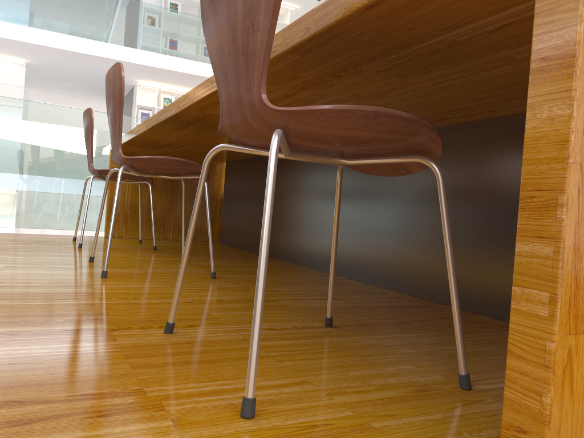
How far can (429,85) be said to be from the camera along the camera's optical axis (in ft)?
3.74

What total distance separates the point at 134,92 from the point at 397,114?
30.0ft

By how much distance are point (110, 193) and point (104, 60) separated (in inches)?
206

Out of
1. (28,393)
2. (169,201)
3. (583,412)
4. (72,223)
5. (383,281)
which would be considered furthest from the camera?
(169,201)

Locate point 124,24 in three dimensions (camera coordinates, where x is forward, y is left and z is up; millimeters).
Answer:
(7716, 2562, 2971)

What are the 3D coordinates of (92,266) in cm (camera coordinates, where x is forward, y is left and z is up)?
(183, 72, -17)

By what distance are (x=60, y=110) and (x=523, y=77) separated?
9.34 ft

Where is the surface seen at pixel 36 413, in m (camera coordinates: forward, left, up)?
(0.58, 0.29, -0.22)

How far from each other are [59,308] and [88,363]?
42 centimetres

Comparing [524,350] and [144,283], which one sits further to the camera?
[144,283]

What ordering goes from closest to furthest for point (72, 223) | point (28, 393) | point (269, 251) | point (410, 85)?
point (28, 393) < point (410, 85) < point (269, 251) < point (72, 223)

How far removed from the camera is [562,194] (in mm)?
441

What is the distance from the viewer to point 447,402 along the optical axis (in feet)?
2.33

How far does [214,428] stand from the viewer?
57 centimetres

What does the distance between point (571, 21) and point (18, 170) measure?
3.18 metres

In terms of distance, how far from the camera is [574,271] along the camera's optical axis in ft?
1.46

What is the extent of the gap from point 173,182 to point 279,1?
286 centimetres

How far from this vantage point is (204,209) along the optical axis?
352 cm

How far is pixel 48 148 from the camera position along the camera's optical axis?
3.09 metres

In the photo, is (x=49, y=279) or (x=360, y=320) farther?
(x=49, y=279)

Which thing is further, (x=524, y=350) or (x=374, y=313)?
(x=374, y=313)

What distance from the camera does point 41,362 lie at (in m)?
0.75

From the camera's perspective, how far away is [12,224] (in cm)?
301
